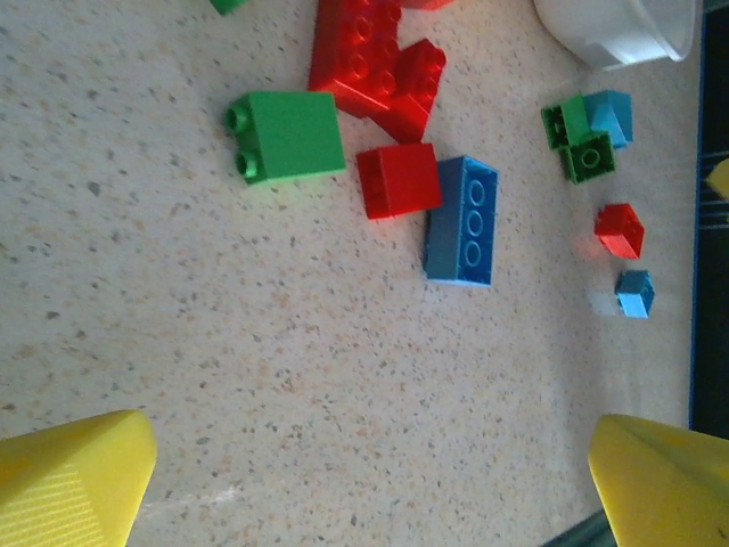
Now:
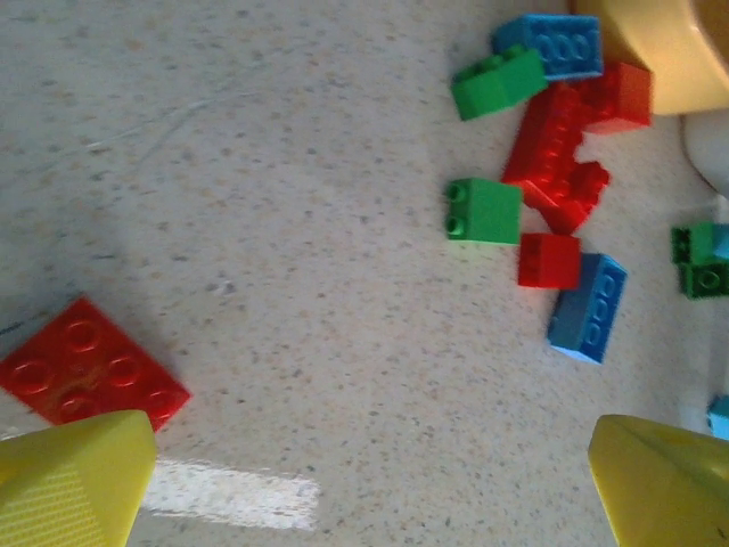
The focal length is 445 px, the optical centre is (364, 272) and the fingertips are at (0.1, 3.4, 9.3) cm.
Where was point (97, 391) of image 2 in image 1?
out of view
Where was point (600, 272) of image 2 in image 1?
[466, 179]
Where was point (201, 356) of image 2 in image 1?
out of view
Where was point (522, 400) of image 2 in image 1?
[411, 352]
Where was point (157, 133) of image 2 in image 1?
out of view
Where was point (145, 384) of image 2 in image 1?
out of view
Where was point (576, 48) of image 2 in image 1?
out of view
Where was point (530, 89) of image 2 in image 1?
out of view
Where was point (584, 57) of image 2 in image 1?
out of view
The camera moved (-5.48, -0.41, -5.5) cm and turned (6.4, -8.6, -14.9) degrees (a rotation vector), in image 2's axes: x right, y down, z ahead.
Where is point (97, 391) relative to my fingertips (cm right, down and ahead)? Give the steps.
In image 1: out of view, so can't triangulate
Depth by eye ≈ 13.5 cm
Right of the camera = (x − centre x) × depth ÷ focal length = (97 − 364) × 13.5 ÷ 445 = -8.1 cm
Down from the camera = (y − centre y) × depth ÷ focal length = (391 − 272) × 13.5 ÷ 445 = 3.6 cm
Offset = (right, down, depth) − fingertips = (-8.1, 3.6, 13.5) − (0.1, 3.4, 9.3) = (-8.2, 0.2, 4.2) cm
If I closed now, would that point be between the fingertips? no
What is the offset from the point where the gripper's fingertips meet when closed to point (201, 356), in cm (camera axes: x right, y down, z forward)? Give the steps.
In image 1: out of view, so can't triangulate
Depth by eye ≈ 16.9 cm
Right of the camera = (x − centre x) × depth ÷ focal length = (201 − 364) × 16.9 ÷ 445 = -6.2 cm
Down from the camera = (y − centre y) × depth ÷ focal length = (356 − 272) × 16.9 ÷ 445 = 3.2 cm
Offset = (right, down, depth) − fingertips = (-6.2, 3.2, 16.9) − (0.1, 3.4, 9.3) = (-6.3, -0.2, 7.6) cm
If I closed now, would that point be between the fingertips? no
